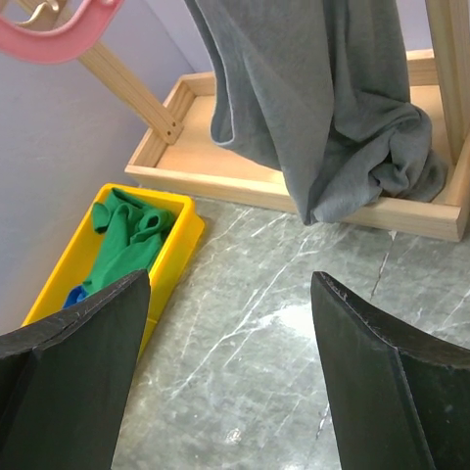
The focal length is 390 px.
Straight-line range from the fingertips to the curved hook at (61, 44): 16.3cm.
